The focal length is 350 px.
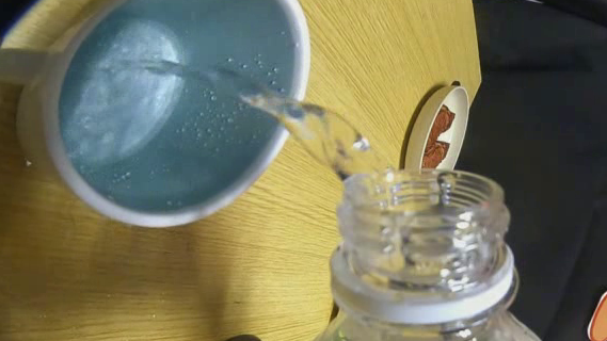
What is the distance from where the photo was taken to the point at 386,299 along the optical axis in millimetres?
62

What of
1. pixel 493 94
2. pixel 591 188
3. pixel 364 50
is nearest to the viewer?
pixel 364 50

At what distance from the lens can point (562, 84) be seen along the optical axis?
0.631 meters

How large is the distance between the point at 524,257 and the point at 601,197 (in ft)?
0.693

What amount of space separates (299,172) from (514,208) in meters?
0.479

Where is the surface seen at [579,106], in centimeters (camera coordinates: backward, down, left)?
(-58.7, -21.1, -56.3)

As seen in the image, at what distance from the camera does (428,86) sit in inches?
17.64

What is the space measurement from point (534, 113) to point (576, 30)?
13.68 inches

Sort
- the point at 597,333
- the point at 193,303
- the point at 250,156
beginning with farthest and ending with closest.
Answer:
the point at 597,333
the point at 193,303
the point at 250,156

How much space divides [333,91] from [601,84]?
2.353 feet

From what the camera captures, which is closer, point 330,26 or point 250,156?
point 250,156

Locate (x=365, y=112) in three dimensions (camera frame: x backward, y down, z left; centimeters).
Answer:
(-33.7, -6.6, -5.6)

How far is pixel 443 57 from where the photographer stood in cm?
45.9

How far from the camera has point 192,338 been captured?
0.205m

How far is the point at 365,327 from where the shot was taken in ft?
0.227

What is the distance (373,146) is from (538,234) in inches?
15.31

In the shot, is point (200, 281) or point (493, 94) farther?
point (493, 94)

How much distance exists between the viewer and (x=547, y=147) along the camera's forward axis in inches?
22.75

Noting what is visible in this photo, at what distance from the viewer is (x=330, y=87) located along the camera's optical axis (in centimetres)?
28.0

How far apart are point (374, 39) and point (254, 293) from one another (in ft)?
0.872

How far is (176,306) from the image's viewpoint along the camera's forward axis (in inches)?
7.55

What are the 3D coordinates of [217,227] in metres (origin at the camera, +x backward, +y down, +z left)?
(-0.213, 0.036, 0.055)

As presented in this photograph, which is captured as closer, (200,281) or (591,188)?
(200,281)
